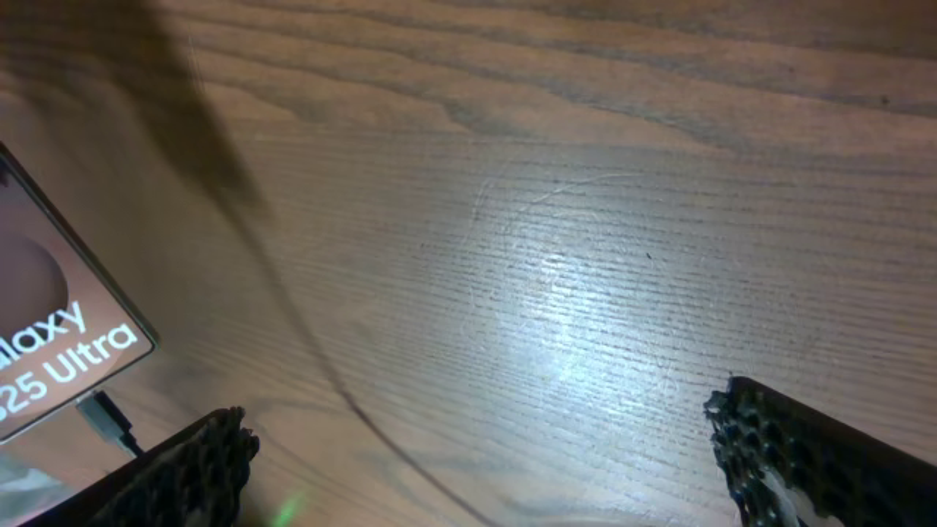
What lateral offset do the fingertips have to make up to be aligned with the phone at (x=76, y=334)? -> From here, 17.3 cm to the left.
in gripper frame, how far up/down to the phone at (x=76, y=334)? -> Move 4.5 cm down.
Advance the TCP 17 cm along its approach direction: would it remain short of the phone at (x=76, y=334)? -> no
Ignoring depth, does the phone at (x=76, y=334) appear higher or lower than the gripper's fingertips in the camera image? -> The phone at (x=76, y=334) is higher in the camera image.
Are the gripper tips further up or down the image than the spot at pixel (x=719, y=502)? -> The gripper tips are further up in the image.
